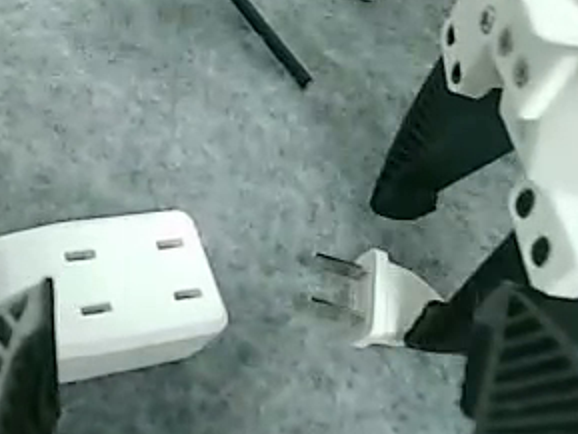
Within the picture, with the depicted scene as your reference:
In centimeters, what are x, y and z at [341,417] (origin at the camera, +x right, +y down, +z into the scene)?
(1.2, 4.6, 21.9)

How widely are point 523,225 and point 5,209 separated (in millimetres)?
109

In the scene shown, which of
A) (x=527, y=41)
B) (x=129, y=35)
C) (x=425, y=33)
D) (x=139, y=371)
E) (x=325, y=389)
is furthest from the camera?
(x=425, y=33)

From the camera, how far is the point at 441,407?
0.23m

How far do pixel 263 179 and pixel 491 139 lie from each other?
60 mm

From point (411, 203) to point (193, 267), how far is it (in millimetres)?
70

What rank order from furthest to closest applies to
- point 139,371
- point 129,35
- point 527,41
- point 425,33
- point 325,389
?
point 425,33 > point 129,35 > point 325,389 > point 139,371 > point 527,41

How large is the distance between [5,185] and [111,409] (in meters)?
0.06

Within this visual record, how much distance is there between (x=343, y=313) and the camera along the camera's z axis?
0.23 meters

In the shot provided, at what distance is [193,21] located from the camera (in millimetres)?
258

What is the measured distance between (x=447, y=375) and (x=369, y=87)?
90 mm

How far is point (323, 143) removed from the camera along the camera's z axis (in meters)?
0.26

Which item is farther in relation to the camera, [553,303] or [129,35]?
[129,35]

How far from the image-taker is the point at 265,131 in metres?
0.25

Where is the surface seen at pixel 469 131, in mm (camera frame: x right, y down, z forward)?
(41, -20, 214)

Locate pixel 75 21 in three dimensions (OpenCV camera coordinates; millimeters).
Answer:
(-57, -53, 236)

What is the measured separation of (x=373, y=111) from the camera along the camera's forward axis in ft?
0.91

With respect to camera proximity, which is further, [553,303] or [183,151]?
[183,151]

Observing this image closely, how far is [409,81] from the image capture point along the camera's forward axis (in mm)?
291

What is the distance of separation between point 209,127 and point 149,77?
0.02 meters

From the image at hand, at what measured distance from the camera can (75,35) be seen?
233mm

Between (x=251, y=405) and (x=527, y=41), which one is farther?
(x=251, y=405)

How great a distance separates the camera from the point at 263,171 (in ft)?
0.80
